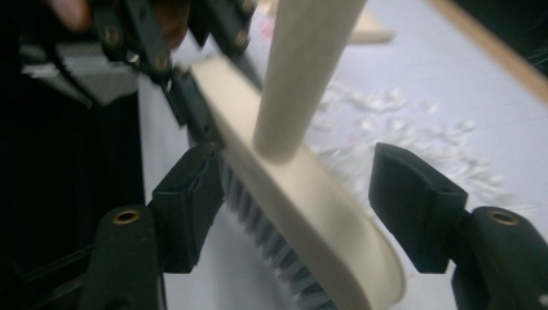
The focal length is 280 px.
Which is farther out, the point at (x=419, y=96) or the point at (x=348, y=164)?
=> the point at (x=419, y=96)
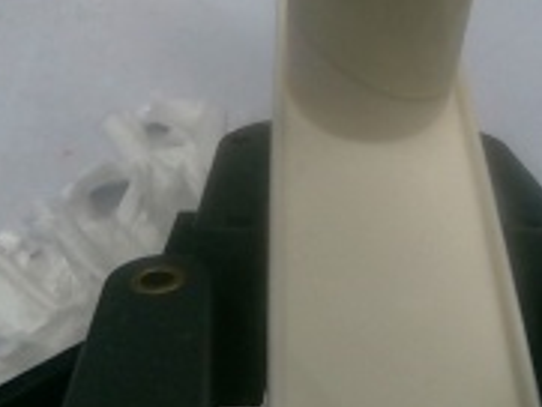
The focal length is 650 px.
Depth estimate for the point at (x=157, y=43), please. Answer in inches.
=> approx. 9.4 inches
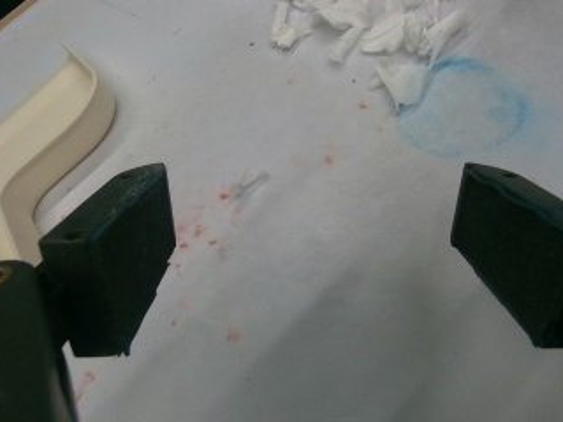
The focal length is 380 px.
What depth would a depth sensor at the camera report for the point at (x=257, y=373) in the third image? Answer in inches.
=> approx. 4.8 inches
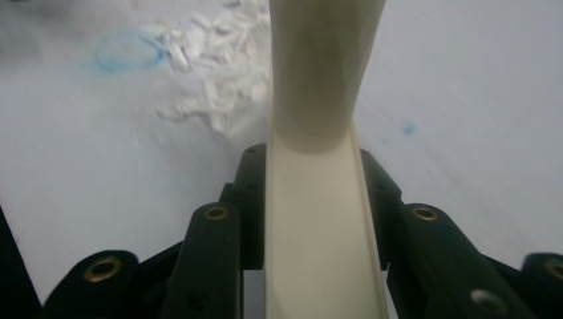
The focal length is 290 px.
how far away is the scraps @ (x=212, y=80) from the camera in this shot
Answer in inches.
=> approx. 8.1 inches
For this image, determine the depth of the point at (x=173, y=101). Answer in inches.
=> approx. 7.7 inches
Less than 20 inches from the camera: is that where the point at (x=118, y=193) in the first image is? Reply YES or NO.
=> YES
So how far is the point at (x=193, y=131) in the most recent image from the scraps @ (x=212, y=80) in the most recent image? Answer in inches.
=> approx. 1.7 inches
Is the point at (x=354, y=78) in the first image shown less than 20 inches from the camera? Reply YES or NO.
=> YES
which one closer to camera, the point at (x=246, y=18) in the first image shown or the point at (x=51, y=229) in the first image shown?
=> the point at (x=246, y=18) in the first image shown
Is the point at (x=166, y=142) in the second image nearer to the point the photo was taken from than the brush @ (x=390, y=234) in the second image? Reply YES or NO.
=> NO
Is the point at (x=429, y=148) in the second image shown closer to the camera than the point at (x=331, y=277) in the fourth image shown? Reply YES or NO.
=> NO
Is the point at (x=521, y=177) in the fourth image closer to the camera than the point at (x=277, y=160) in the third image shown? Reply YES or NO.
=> NO
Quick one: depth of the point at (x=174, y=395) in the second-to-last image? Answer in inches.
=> approx. 5.0 inches
